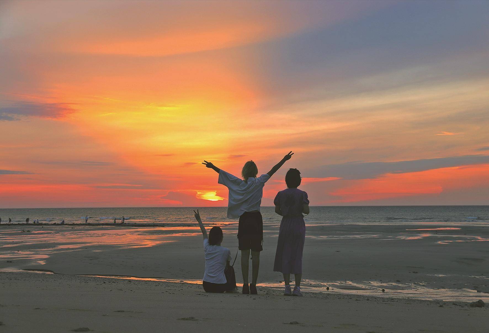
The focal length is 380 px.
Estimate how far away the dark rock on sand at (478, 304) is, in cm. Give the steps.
Endpoints: (469, 305), (485, 305)
Real size ≈ 25.4 cm
Size in pixels = 485 - 469 = 16 px
Distance from the camera = focal length × real size / size in pixels = 380 × 25.4 / 16 = 603.2 cm
